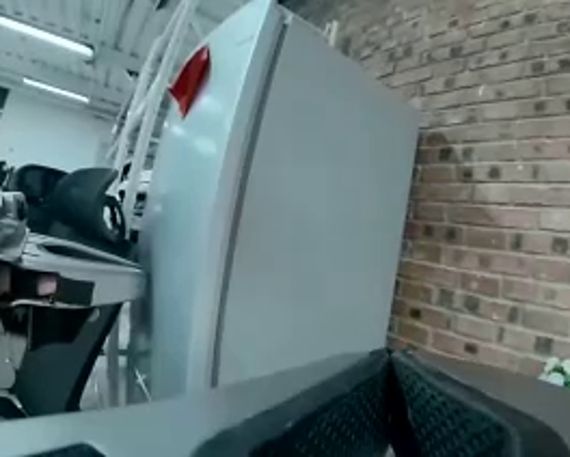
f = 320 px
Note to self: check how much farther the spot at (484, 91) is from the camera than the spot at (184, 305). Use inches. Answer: 6.6 inches
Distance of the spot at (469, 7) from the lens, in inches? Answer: 31.1 inches
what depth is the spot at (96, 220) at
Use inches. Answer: 28.2 inches
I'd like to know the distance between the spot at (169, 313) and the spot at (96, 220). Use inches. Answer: 10.8 inches
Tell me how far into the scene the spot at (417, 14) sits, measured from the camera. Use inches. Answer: 38.5 inches
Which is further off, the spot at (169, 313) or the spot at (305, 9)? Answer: the spot at (305, 9)
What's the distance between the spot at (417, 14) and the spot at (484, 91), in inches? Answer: 19.4 inches
